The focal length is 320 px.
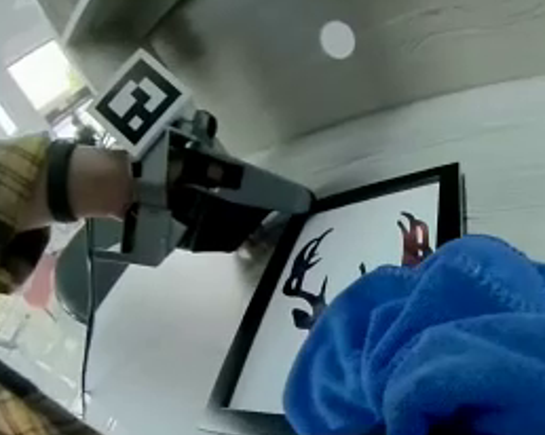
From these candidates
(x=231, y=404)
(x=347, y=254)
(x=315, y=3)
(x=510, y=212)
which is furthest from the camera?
(x=315, y=3)

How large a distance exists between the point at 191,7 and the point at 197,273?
0.395m

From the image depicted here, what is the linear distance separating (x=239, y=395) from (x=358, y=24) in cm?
41.9

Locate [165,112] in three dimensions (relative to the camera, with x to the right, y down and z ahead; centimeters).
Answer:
(-8.1, -7.6, 25.1)

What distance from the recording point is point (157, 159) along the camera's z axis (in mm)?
252

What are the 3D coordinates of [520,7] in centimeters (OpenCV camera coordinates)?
(23.9, -24.7, 24.9)

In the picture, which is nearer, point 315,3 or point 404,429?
point 404,429

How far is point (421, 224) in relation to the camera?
0.195 m

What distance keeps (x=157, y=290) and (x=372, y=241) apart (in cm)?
29.6

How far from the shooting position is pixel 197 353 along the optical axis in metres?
0.259

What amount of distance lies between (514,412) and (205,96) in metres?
0.629

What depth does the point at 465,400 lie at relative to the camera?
0.242 ft

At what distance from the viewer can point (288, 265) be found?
25.6 centimetres

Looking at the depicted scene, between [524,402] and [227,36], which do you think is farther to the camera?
[227,36]

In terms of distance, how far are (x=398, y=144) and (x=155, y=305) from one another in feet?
1.074

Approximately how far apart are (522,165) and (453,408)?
0.198m

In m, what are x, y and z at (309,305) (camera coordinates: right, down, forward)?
(0.022, 0.057, 0.207)

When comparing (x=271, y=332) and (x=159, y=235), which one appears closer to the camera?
(x=271, y=332)

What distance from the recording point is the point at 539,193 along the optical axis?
15.7 centimetres

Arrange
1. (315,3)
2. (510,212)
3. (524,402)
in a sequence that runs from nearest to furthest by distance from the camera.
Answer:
(524,402), (510,212), (315,3)

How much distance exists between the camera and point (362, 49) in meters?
0.396

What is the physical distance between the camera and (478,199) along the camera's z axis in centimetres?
18.9

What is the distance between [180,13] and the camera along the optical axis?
1.644 feet
